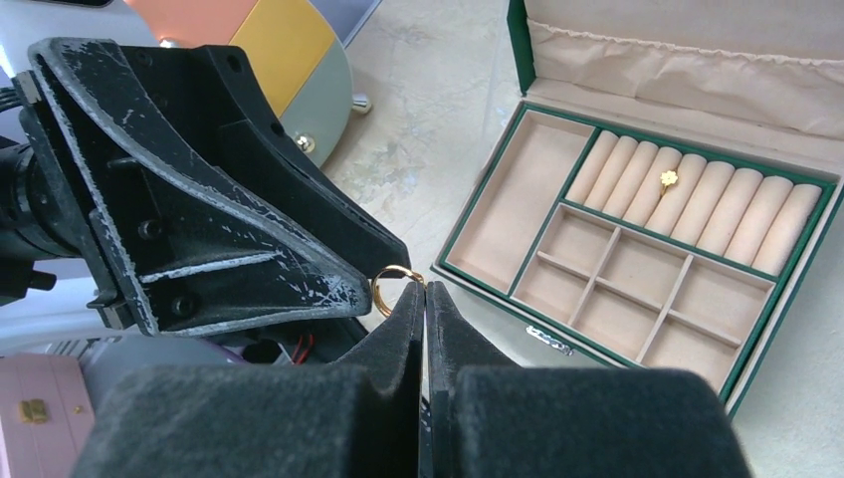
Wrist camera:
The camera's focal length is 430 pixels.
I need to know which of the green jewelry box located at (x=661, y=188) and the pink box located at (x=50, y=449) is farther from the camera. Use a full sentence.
From the camera's viewpoint, the farther of the green jewelry box located at (x=661, y=188) and the pink box located at (x=50, y=449) is the pink box.
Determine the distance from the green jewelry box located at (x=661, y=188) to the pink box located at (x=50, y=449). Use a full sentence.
A straight line from the green jewelry box located at (x=661, y=188) to the pink box located at (x=50, y=449) would be 73.0 cm long.
